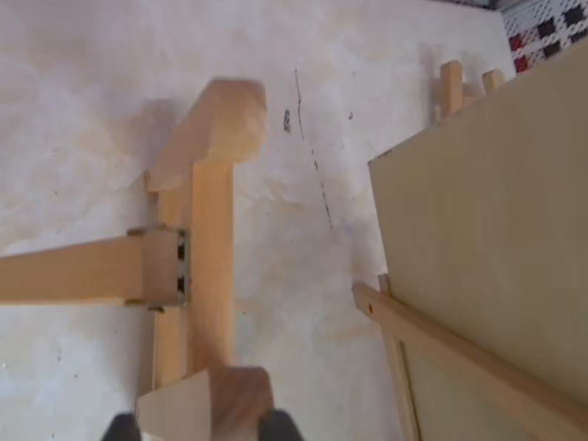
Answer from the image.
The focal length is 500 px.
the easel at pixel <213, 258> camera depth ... 0.151 metres
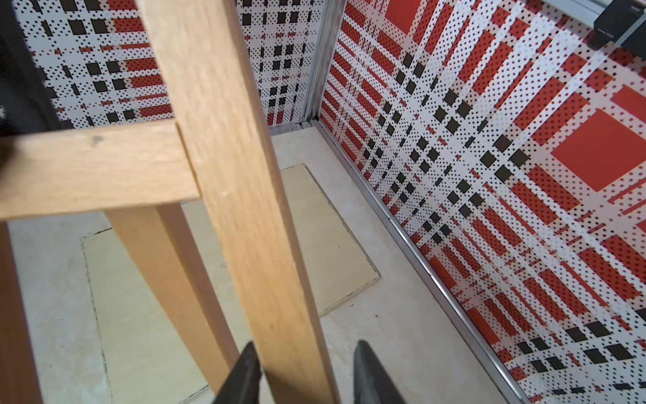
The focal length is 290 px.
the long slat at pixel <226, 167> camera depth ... 0.065 metres
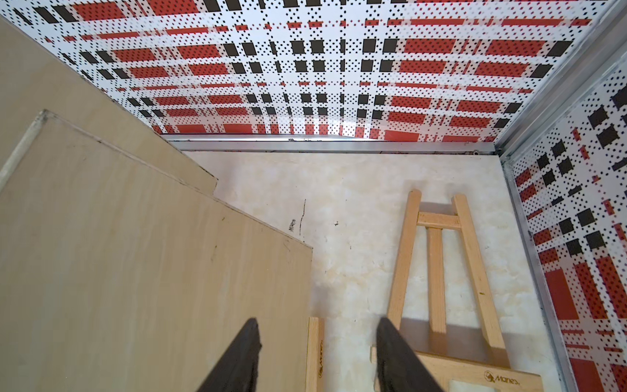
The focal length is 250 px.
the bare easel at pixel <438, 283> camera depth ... 0.371 metres
